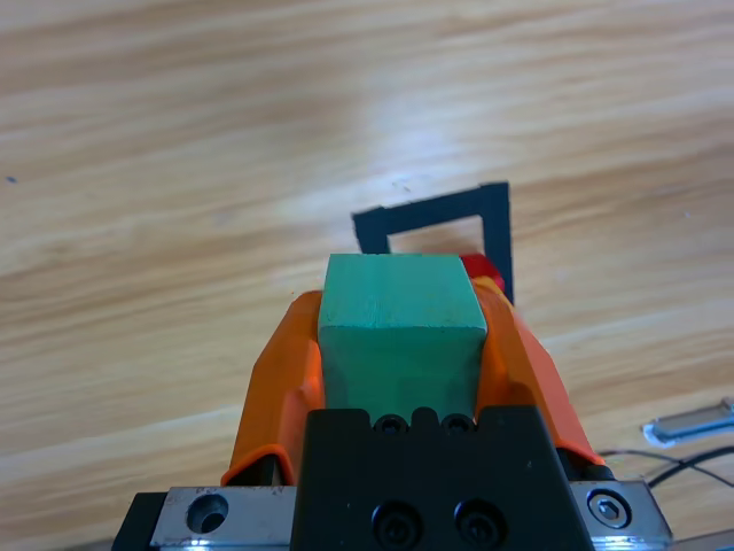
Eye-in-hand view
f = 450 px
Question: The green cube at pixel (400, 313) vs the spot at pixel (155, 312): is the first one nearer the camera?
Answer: yes

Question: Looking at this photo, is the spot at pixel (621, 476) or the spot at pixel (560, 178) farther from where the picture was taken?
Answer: the spot at pixel (621, 476)

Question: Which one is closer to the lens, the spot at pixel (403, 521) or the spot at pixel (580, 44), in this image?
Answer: the spot at pixel (403, 521)

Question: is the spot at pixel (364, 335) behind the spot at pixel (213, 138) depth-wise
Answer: no

